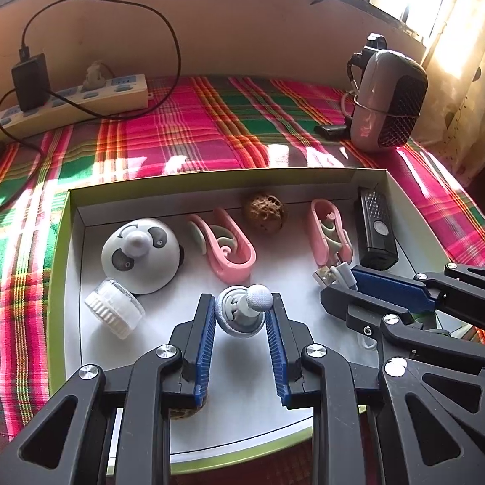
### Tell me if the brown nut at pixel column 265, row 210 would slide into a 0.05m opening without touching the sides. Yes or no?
yes

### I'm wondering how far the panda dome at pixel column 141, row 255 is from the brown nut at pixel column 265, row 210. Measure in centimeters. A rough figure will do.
I'd say 8cm.

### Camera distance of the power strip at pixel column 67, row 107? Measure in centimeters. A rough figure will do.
22cm from the camera.

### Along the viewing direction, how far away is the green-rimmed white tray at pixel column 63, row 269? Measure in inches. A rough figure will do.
Maybe 4in.

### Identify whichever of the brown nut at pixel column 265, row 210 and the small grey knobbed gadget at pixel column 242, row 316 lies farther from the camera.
The brown nut, by depth.

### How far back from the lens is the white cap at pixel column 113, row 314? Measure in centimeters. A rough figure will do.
Close to 10cm.

